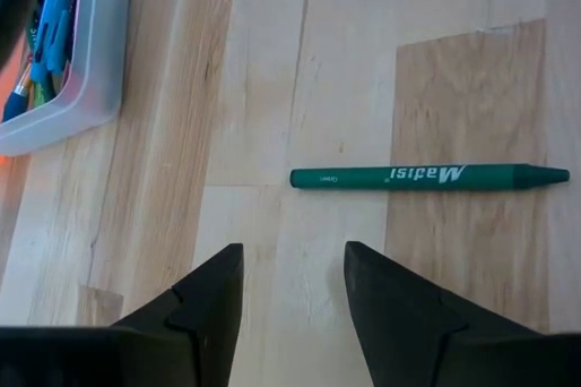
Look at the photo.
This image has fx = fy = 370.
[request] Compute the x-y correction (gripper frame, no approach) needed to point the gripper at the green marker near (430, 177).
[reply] 4.5 cm to the right and 2.0 cm up
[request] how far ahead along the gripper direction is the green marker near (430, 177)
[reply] 1.9 cm
